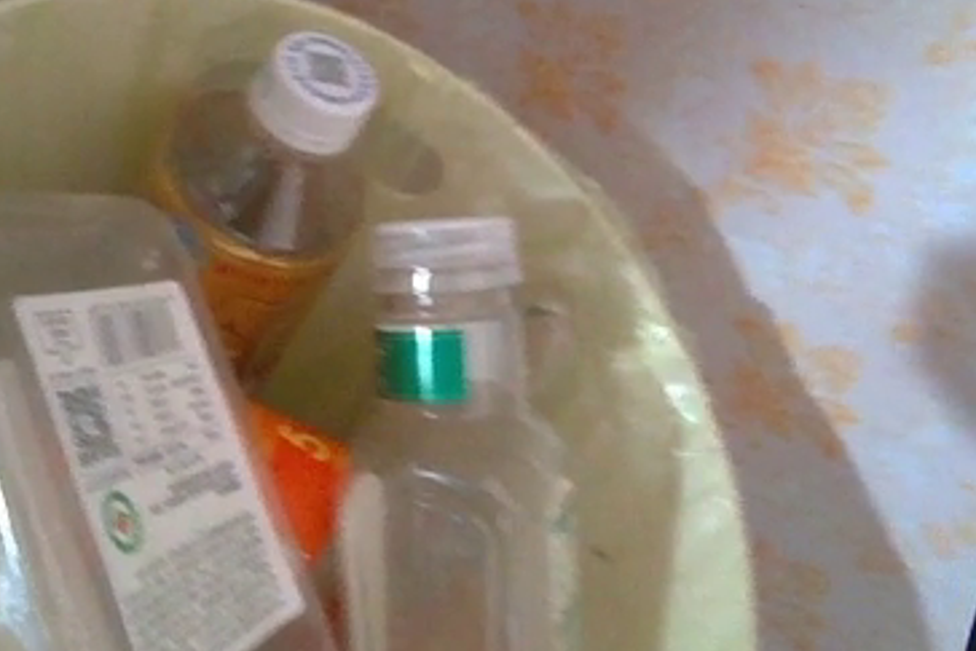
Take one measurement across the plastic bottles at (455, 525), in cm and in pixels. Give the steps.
Physical size ≈ 6.2 cm
Endpoints: (340, 529), (571, 522)
Size in pixels = √((571 − 340)² + (529 − 522)²) = 231 px
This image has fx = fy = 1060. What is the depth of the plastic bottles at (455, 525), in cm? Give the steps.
Depth = focal length × physical size ÷ size in pixels = 1060 × 6.2 ÷ 231 = 28.5 cm
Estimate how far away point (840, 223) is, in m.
0.35
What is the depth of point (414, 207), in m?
0.36
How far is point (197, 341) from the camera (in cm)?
24.2
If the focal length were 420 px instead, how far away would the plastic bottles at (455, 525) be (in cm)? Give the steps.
Depth = focal length × physical size ÷ size in pixels = 420 × 6.2 ÷ 231 = 11.3 cm
